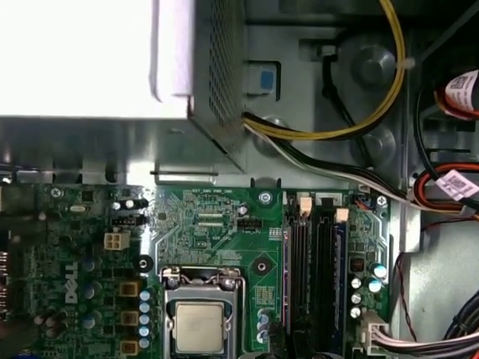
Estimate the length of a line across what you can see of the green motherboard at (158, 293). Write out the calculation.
Actual size ≈ 23.8 cm
Opposite edges: (9, 293), (387, 293)
Size in pixels = 387 − 9 = 378 px
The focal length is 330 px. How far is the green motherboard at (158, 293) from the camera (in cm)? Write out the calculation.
Depth = focal length × actual size / size in pixels = 330 × 23.8 / 378 = 20.8 cm
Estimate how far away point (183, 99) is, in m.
0.07
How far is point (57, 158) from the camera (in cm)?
15.4
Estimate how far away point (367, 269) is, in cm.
20.4
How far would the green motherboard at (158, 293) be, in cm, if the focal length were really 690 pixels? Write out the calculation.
Depth = focal length × actual size / size in pixels = 690 × 23.8 / 378 = 43.4 cm
